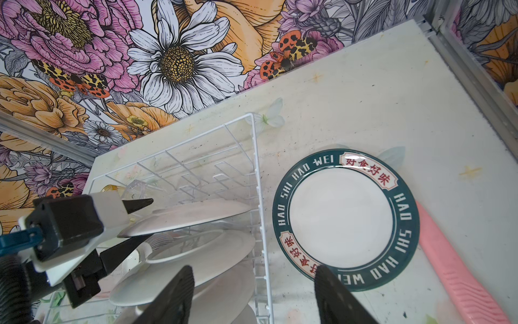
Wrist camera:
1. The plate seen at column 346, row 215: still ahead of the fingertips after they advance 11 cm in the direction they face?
Yes.
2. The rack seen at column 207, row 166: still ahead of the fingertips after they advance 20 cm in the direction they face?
Yes.
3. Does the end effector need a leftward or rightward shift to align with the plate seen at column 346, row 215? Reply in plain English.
Relative to the gripper, the plate seen at column 346, row 215 is on the right.
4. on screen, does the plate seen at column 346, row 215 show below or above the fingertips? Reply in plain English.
The plate seen at column 346, row 215 appears above the fingertips in the shot.
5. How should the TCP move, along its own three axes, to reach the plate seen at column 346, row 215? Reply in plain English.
The fingertips will meet the plate seen at column 346, row 215 after a gripper-frame move of 14.6 cm right, 9.5 cm down and 15.9 cm forward.
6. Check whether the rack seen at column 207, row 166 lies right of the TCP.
No.
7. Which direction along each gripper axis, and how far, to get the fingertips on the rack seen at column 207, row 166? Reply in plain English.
The fingertips will meet the rack seen at column 207, row 166 after a gripper-frame move of 11.2 cm left, 11.1 cm down and 35.6 cm forward.
